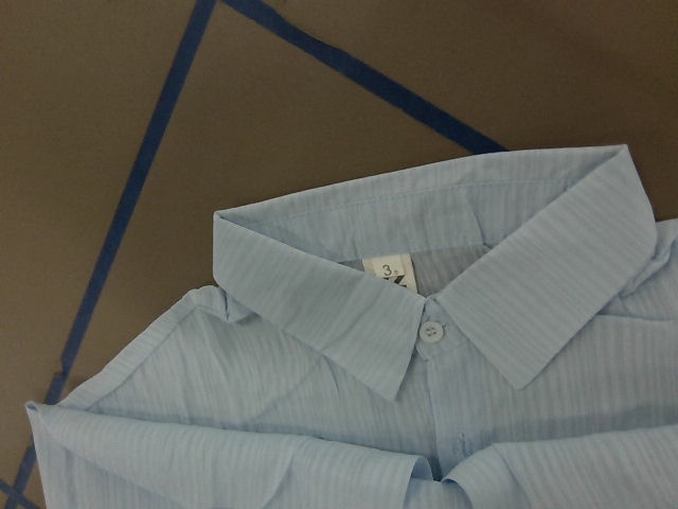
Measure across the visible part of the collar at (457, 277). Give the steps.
Real size ≈ 21.9 cm
Edge pixels: (227, 313), (654, 247)
Size in the image = √((654 - 227)² + (313 - 247)²) = 432 px
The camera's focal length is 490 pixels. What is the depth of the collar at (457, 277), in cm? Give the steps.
Distance from the camera = focal length · real size / size in the image = 490 · 21.9 / 432 = 24.8 cm
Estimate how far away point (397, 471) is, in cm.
25.7
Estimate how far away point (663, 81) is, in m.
0.21
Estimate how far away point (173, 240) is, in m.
0.28
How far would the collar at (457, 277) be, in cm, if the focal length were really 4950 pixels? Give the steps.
Distance from the camera = focal length · real size / size in the image = 4950 · 21.9 / 432 = 250.9 cm
